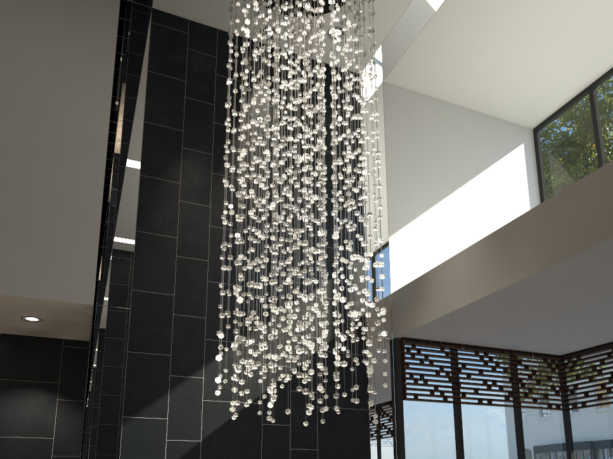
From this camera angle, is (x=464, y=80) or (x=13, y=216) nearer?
(x=13, y=216)

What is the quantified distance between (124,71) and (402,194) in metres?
3.11

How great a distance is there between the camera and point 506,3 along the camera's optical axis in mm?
6067

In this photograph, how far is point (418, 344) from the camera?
560cm

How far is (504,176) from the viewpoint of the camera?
286 inches

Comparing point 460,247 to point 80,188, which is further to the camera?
point 460,247

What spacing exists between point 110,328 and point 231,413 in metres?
1.26

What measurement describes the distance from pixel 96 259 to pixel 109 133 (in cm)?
124

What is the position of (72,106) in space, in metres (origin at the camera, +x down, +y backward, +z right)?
(-1.06, -5.32, -2.10)

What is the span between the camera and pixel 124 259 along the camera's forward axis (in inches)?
193

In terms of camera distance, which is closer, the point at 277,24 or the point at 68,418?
the point at 277,24

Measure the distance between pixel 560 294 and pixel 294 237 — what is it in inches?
86.0

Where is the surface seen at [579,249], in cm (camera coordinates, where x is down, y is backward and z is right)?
(13, -369, 181)

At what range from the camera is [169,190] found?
535cm

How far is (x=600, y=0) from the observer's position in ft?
19.8

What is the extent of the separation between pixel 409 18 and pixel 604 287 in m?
3.44

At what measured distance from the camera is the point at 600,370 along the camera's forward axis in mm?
5770

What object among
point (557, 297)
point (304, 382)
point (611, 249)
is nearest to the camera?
point (304, 382)

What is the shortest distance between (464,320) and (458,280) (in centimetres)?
48

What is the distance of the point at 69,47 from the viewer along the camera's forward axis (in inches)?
219

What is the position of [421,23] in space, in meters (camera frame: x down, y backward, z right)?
(-2.05, -6.28, 1.19)

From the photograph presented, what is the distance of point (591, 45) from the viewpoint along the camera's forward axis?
6.54m

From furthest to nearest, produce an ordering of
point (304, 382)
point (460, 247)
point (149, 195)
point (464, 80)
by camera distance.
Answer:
point (464, 80)
point (460, 247)
point (149, 195)
point (304, 382)
